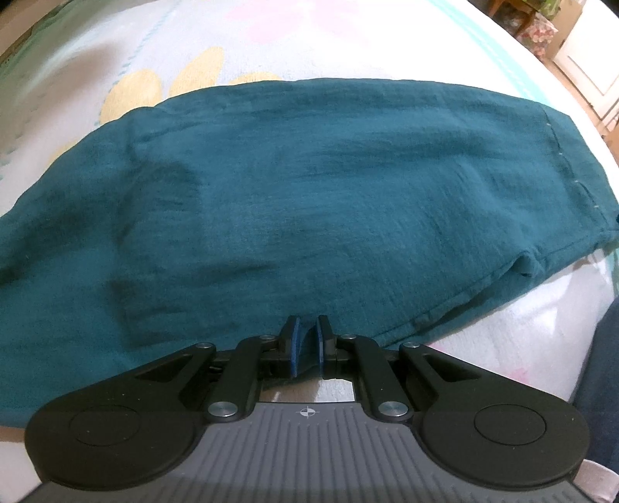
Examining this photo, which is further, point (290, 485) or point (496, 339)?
point (496, 339)

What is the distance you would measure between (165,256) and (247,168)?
0.244ft

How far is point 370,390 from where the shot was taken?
0.068 meters

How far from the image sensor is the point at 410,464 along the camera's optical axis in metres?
0.044

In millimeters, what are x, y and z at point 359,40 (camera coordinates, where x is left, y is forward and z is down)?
(-52, 268, -261)

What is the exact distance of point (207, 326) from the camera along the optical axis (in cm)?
14.2

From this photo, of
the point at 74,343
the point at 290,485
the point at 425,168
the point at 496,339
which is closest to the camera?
the point at 290,485

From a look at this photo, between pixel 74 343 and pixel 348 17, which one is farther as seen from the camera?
pixel 348 17

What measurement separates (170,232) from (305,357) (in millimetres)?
101

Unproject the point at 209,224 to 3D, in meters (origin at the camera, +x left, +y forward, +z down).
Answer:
(0.060, 0.156, -0.020)

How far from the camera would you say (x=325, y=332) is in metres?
0.117

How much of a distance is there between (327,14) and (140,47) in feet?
0.844

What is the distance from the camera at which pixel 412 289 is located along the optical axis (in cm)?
16.0

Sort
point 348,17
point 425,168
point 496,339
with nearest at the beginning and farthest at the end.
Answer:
1. point 496,339
2. point 425,168
3. point 348,17

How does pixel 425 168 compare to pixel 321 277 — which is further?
pixel 425 168

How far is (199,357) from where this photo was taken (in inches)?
3.31

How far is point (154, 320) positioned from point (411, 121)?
0.742 ft

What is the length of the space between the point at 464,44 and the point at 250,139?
401mm

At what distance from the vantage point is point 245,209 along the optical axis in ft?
0.535

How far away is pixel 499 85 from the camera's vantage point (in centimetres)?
27.7

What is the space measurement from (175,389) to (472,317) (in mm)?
170

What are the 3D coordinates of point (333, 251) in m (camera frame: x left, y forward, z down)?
(-0.010, 0.160, -0.005)

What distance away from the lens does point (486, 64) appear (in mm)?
299
